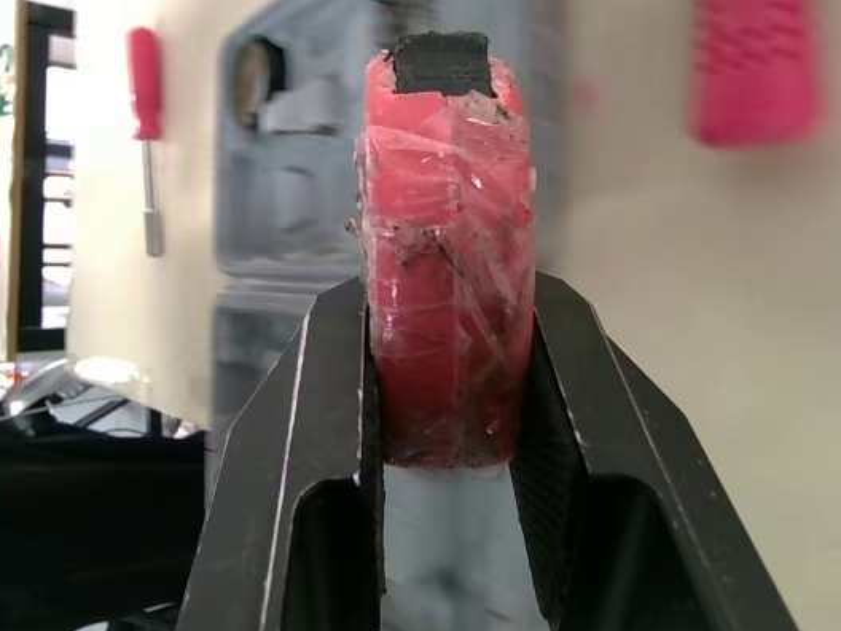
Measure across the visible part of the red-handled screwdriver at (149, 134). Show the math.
True size ≈ 16.7 cm
Endpoints: (142, 27), (158, 256)
Apparent size = sqrt((158 - 142)^2 + (256 - 27)^2) = 230 px
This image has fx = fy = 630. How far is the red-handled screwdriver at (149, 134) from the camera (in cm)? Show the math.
Distance from the camera = focal length * true size / apparent size = 630 * 16.7 / 230 = 45.7 cm
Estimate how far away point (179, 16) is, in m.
0.420
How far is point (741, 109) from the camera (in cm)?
12.0
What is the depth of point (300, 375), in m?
0.066
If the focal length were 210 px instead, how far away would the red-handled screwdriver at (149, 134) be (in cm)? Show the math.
Distance from the camera = focal length * true size / apparent size = 210 * 16.7 / 230 = 15.2 cm
